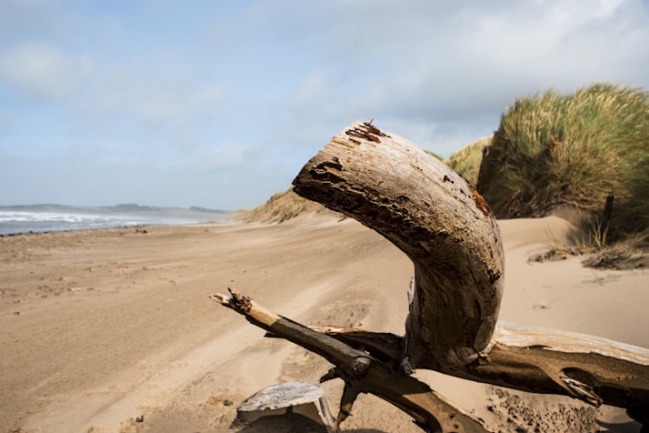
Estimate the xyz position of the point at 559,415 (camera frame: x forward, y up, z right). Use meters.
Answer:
(2.99, -1.39, 1.63)

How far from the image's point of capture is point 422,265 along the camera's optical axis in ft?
5.93

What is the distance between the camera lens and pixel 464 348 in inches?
81.7

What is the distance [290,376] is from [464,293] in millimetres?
2698

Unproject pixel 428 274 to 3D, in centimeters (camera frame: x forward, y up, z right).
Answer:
(184, -25, 44)

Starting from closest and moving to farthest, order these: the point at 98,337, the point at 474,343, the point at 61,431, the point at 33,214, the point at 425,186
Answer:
the point at 425,186 → the point at 474,343 → the point at 61,431 → the point at 98,337 → the point at 33,214

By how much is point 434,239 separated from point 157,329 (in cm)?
477

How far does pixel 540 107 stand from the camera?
1110cm

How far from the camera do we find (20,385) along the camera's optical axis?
12.5 ft

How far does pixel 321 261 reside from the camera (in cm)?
934

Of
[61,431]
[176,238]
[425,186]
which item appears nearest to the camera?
[425,186]

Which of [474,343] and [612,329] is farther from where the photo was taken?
[612,329]

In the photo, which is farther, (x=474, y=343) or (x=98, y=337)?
(x=98, y=337)

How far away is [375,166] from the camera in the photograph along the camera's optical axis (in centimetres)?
154

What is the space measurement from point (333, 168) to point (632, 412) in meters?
2.38

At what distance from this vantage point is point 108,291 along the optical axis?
286 inches

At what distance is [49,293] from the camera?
23.0 feet

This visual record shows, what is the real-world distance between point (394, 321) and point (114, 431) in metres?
2.97

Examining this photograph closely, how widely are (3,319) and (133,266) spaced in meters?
4.67

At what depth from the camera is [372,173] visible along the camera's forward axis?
1.53 metres

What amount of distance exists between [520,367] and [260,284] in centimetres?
613

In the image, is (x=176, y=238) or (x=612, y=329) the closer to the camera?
(x=612, y=329)

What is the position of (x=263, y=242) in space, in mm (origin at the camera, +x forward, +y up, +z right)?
(15524, -963, -2225)
